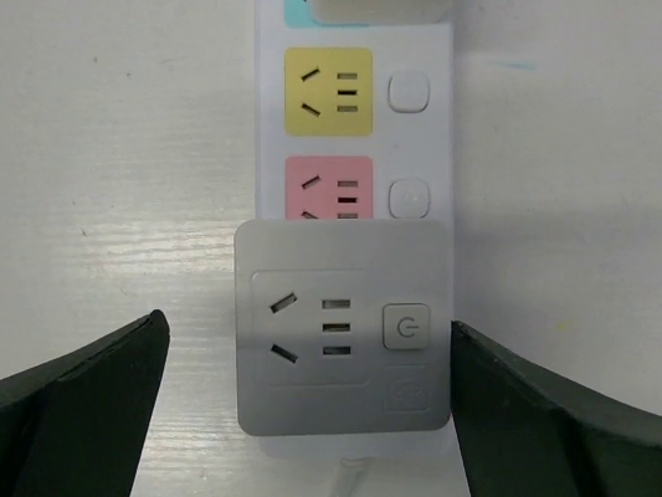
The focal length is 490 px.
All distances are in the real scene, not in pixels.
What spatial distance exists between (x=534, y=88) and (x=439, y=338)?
14.8 centimetres

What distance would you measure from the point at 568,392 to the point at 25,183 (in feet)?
0.741

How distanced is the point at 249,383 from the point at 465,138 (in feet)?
0.496

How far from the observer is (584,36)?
0.225m

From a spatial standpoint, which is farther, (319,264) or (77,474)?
(319,264)

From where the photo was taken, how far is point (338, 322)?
0.129 meters

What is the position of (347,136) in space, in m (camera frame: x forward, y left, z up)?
(0.189, -0.006, 0.043)

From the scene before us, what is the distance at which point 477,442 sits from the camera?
0.377 feet

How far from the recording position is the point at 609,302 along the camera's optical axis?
0.734ft

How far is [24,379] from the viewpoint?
93 millimetres

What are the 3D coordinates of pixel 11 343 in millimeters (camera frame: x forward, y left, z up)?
(212, 144, -43)

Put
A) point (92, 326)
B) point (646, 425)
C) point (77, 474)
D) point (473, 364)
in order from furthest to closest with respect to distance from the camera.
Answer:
point (92, 326) > point (473, 364) > point (77, 474) > point (646, 425)

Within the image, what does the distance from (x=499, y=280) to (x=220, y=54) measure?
0.161 m

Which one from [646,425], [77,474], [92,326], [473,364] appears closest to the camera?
[646,425]

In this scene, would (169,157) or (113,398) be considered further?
(169,157)

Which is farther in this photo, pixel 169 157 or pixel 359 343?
pixel 169 157

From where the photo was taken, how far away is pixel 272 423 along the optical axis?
0.128 m

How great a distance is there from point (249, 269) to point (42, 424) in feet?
0.197

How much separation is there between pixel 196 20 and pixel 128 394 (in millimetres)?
169

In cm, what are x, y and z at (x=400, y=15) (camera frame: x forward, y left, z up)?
(18.3, -2.6, 8.6)

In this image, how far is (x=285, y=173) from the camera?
0.189 meters

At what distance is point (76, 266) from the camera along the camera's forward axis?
21.4cm

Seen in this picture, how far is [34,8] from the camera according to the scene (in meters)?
0.215
